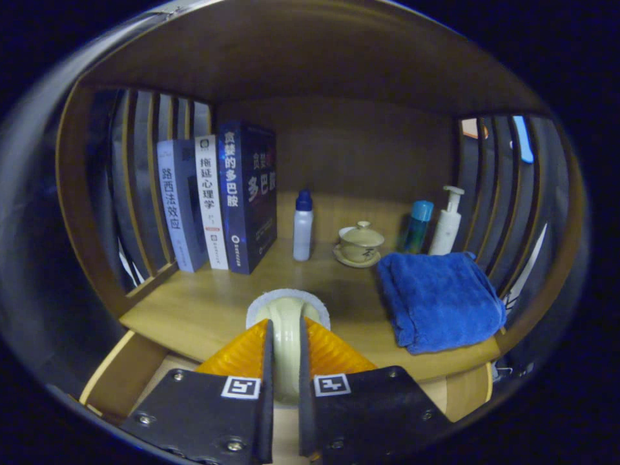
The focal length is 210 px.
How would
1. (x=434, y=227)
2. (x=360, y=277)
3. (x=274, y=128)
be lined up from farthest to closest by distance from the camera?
(x=434, y=227) → (x=274, y=128) → (x=360, y=277)

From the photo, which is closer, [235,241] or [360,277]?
[235,241]

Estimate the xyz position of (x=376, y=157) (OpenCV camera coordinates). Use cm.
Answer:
(13.9, -17.7, 39.6)

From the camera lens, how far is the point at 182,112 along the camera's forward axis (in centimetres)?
28.2

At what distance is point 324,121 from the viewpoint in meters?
0.376

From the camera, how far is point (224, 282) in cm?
31.0

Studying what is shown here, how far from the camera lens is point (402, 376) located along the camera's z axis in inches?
2.31

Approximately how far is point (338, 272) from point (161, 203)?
32.7 centimetres

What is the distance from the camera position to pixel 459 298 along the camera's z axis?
210 millimetres

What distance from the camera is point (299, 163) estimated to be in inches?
16.48

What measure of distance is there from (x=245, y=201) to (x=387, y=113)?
352mm

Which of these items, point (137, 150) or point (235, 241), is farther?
point (137, 150)

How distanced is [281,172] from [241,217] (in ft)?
0.601

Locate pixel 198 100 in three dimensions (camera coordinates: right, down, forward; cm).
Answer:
(-21.3, -31.4, 30.1)

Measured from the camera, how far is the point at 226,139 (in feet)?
0.832

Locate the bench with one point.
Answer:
[203, 303]

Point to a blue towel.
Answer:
(440, 299)

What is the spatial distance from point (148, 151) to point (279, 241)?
0.340 metres

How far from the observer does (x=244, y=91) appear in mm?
307
